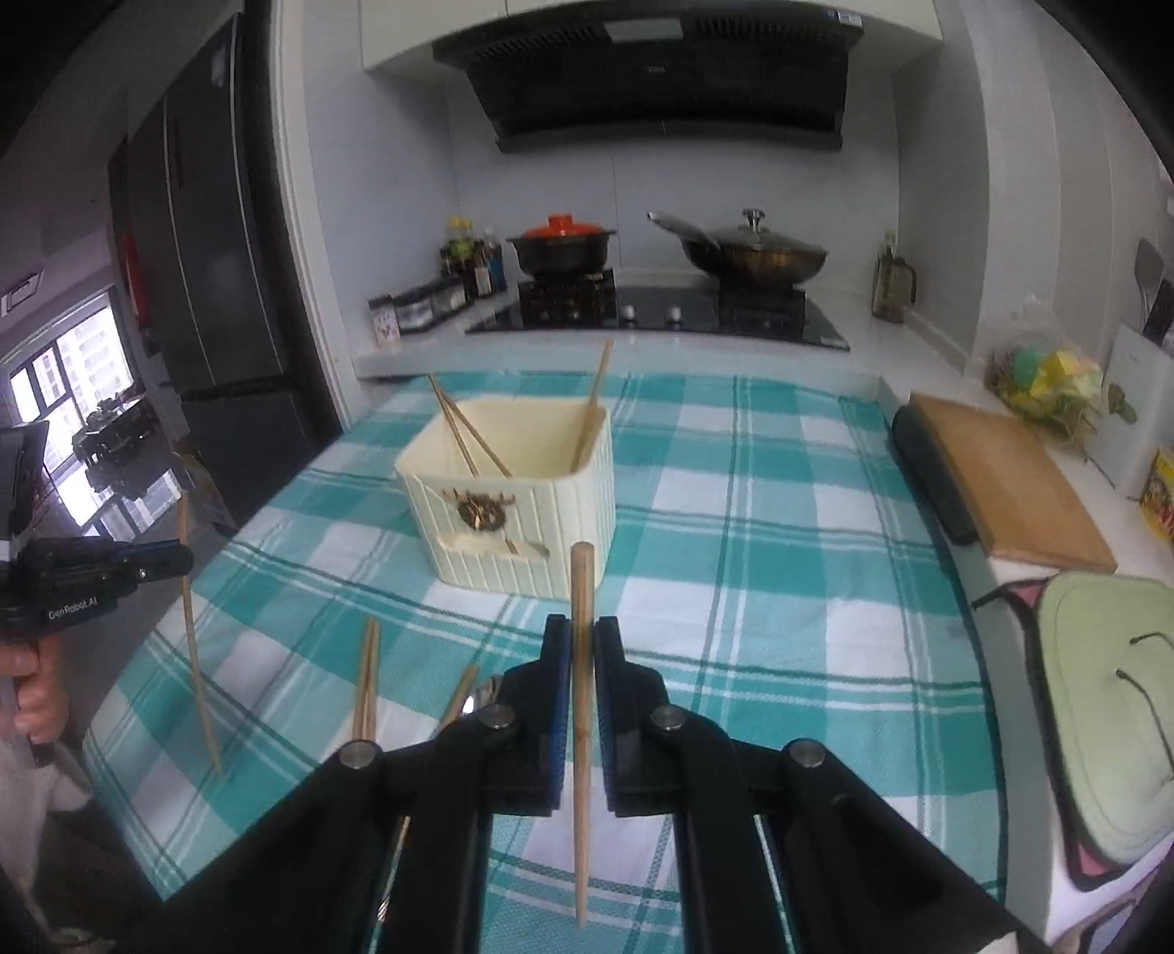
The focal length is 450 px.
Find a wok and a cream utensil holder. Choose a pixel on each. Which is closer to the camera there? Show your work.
Wok: pixel (756, 256), depth ≈ 70.1 cm
Cream utensil holder: pixel (499, 534), depth ≈ 34.7 cm
Comparison: 34.7 < 70.1
Closer to the camera: cream utensil holder
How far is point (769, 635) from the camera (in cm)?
33.1
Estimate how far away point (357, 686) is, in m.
0.32
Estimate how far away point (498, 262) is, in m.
1.17
